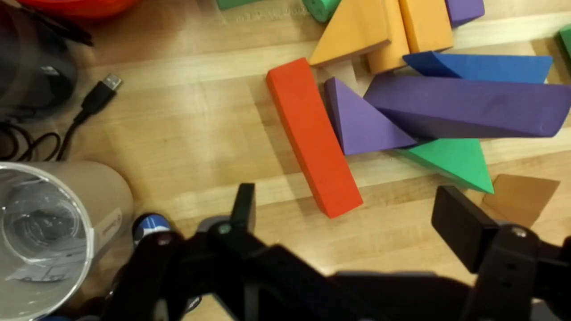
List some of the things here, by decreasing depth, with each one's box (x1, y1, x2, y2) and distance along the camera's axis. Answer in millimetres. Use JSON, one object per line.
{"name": "orange triangular block", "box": [483, 174, 560, 228], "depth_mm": 323}
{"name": "green triangular block", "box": [397, 139, 494, 193], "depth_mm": 323}
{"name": "blue block", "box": [403, 51, 553, 83], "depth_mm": 316}
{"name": "orange rectangular block", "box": [400, 0, 453, 53], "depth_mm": 309}
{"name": "orange rectangular block", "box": [368, 0, 410, 74], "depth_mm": 306}
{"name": "purple triangular block", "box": [325, 78, 416, 155], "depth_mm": 305}
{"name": "black USB cable", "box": [0, 74, 123, 161], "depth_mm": 302}
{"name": "orange rectangular block", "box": [266, 58, 363, 218], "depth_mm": 295}
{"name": "orange triangular block", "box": [310, 0, 390, 66], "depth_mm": 277}
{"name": "long purple block", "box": [364, 75, 571, 139], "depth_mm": 276}
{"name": "clear plastic cup", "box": [0, 162, 132, 321], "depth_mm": 250}
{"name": "black container", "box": [0, 1, 77, 123], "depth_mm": 245}

